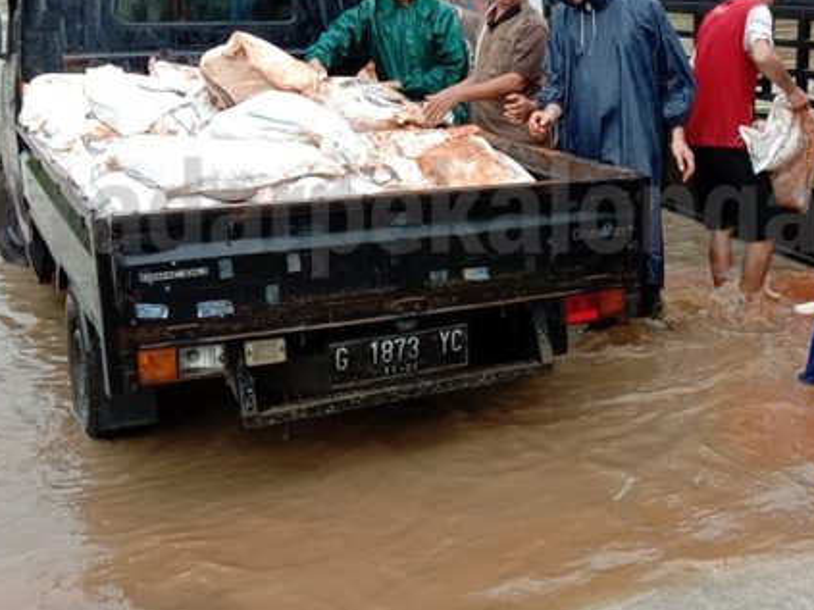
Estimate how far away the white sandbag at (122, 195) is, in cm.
377.7
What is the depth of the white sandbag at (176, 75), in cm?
535.2
